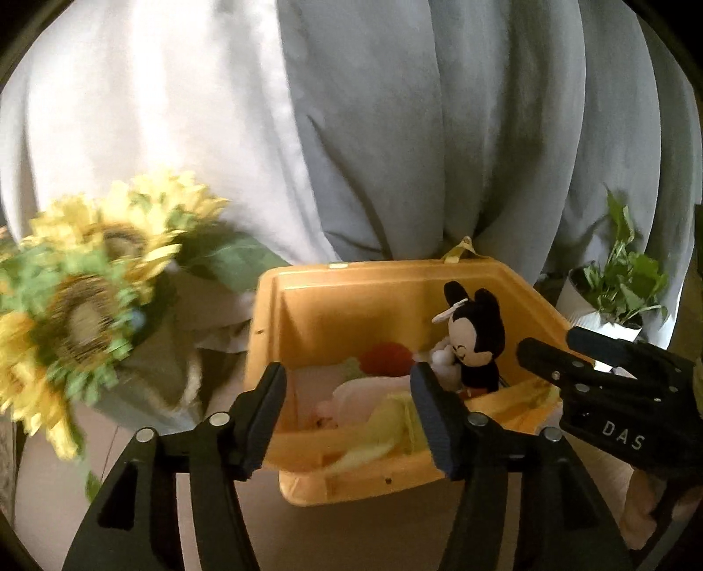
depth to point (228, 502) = 45mm
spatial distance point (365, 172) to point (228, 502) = 275mm
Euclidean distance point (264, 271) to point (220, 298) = 92mm
